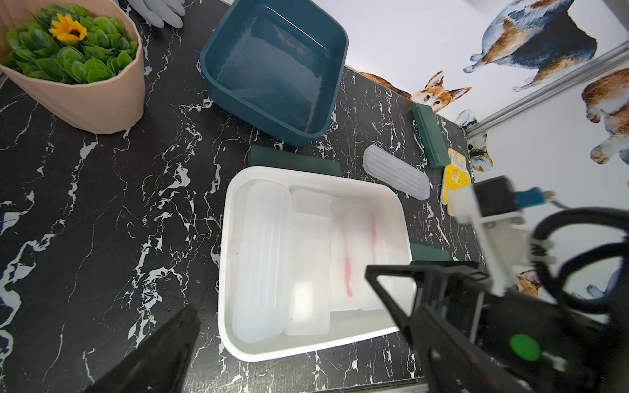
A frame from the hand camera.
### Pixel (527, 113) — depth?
Looks like 74.0 cm.

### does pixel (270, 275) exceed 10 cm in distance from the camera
Yes.

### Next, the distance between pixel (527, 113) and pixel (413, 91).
Straight line: 39.5 cm.

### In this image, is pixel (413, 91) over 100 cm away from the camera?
No.

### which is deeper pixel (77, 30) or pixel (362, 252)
That's pixel (362, 252).

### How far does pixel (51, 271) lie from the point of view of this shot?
Maybe 26.7 cm.

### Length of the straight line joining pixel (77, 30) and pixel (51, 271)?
Somewhere around 26.4 cm.

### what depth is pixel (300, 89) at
Roughly 53.0 cm from the viewpoint.

